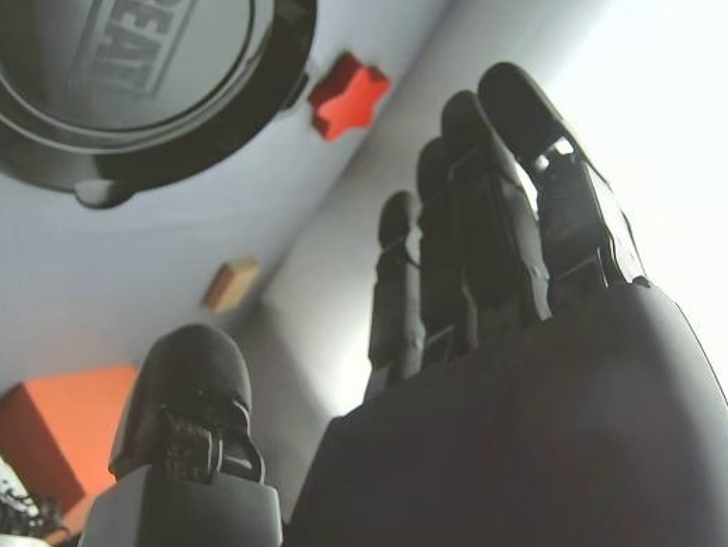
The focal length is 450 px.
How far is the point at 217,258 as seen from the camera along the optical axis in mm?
366

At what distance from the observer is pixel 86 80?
195 mm

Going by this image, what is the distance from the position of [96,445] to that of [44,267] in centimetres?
15.0

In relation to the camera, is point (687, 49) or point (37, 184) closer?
point (37, 184)

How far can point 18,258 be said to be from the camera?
0.830 feet

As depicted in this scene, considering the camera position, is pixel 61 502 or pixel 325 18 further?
pixel 61 502

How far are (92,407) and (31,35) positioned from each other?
0.282m

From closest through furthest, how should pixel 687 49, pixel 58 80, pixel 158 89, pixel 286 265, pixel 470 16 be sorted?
pixel 58 80 < pixel 158 89 < pixel 687 49 < pixel 470 16 < pixel 286 265

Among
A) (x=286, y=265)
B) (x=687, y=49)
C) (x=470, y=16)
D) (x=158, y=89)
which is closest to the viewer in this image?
(x=158, y=89)

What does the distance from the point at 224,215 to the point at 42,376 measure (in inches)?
6.97

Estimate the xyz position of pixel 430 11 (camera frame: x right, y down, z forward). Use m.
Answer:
(0.043, -0.166, 0.289)

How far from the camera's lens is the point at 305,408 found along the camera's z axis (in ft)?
1.590

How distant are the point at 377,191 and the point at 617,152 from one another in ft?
0.581

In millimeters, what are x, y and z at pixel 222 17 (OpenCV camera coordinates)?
(-61, -111, 207)

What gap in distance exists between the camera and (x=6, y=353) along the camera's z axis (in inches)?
12.03

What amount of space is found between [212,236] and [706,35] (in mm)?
336

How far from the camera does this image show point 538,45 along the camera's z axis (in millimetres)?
283

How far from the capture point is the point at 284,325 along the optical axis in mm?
466

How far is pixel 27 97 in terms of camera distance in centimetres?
18.7

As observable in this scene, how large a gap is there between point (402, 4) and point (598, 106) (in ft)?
0.447

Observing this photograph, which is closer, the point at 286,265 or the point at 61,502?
the point at 61,502

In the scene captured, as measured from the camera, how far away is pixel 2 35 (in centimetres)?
16.6

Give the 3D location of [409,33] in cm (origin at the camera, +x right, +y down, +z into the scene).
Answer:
(3.0, -15.4, 29.2)
